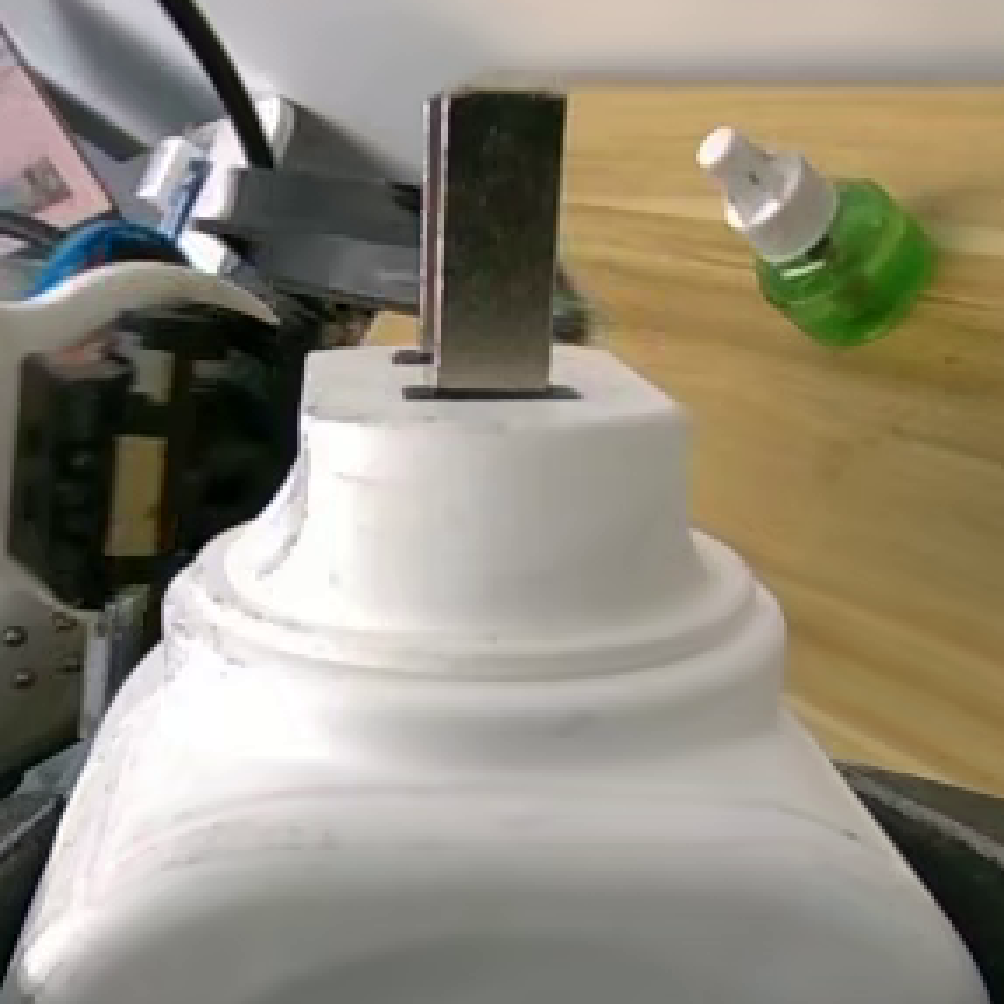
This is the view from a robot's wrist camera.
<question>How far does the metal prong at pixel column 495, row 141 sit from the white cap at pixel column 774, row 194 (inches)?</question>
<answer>14.5 inches.</answer>
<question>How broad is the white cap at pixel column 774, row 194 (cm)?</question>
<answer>2.7 centimetres.</answer>
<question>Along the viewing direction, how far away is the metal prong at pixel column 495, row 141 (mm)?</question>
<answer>75 millimetres.</answer>
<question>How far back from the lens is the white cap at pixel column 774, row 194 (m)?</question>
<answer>0.404 metres.</answer>
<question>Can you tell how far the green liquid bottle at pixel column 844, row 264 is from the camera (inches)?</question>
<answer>16.3 inches.</answer>
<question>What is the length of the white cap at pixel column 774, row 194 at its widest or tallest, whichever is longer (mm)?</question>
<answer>46 millimetres.</answer>
